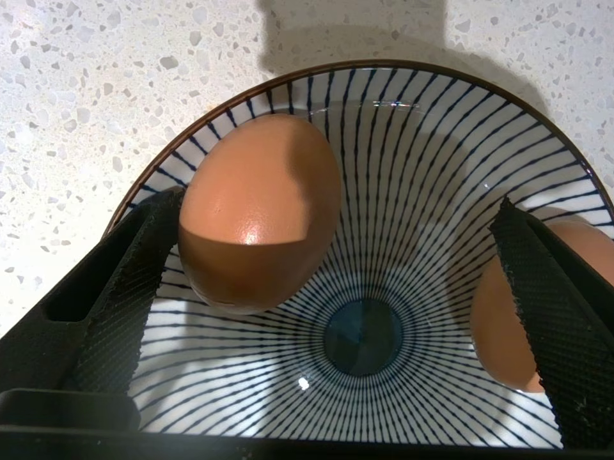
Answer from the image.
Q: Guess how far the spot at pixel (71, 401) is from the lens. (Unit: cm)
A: 5.9 cm
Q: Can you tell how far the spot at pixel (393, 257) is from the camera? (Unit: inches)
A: 6.1 in
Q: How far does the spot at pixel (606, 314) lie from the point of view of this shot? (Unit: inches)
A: 3.2 in
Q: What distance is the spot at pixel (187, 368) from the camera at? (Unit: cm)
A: 14.6 cm
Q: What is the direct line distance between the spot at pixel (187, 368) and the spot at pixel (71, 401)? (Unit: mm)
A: 91 mm
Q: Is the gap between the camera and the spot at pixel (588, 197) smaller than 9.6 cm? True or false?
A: false
